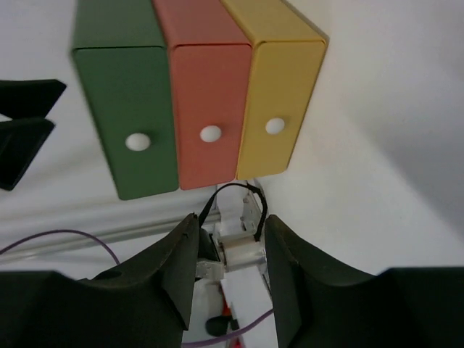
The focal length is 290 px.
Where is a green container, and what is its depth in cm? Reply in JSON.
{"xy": [119, 54], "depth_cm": 22.5}
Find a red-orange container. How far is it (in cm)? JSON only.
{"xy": [210, 50], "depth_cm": 24.4}
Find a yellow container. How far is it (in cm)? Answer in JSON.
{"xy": [288, 50], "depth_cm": 25.9}
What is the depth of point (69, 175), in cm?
73.7
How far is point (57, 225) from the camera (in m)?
0.840
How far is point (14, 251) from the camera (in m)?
0.810
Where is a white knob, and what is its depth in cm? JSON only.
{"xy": [138, 141], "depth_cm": 28.5}
